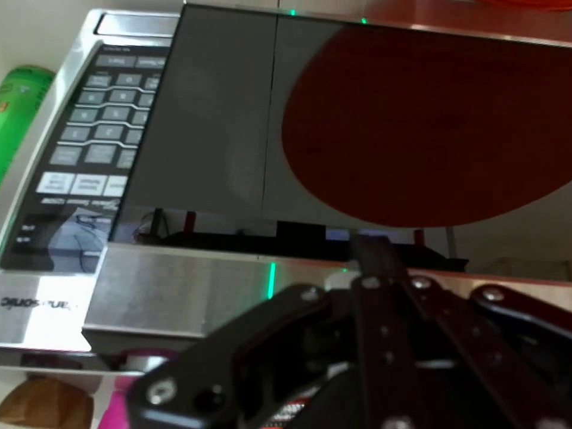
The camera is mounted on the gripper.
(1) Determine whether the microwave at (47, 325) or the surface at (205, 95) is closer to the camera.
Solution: the microwave at (47, 325)
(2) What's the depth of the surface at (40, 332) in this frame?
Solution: 0.209m
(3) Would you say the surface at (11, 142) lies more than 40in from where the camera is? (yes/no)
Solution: no
